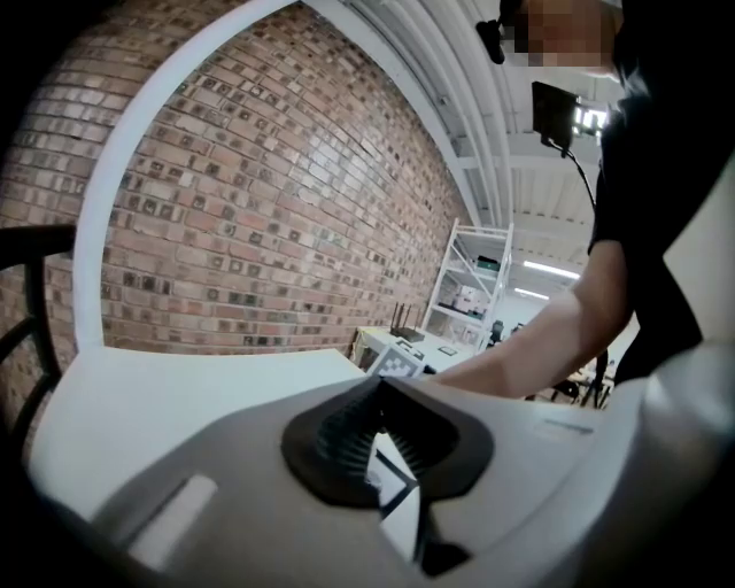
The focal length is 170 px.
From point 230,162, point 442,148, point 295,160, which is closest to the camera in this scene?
point 230,162

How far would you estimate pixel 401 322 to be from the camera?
1.611 metres

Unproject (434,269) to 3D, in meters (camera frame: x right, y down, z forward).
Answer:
(0.710, -0.239, 1.837)

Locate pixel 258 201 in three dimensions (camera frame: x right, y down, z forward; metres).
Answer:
(-0.429, -0.345, 0.557)

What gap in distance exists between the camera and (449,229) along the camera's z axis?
6.240 ft

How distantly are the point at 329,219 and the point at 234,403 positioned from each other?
796 millimetres

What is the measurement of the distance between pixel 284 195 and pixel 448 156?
1.760 m

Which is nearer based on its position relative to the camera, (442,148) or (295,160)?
(295,160)

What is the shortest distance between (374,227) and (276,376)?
0.927 m

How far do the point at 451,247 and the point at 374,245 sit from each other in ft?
4.122

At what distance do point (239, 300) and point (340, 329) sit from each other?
1.974ft

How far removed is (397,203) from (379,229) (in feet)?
0.862

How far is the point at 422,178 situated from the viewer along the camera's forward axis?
125.7 cm

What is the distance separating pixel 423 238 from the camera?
58.77 inches

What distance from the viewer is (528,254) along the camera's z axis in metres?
2.852

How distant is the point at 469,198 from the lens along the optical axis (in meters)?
2.030

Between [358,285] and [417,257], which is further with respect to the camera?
[417,257]

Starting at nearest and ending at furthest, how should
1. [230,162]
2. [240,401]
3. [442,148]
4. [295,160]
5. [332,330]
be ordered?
1. [240,401]
2. [230,162]
3. [295,160]
4. [332,330]
5. [442,148]

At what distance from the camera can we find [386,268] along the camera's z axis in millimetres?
1224

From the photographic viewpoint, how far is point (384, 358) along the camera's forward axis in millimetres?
253

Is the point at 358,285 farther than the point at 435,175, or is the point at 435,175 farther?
the point at 435,175

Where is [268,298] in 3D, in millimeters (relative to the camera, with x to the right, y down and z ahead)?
(-448, 31, 694)

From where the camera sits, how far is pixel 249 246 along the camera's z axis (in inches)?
23.03
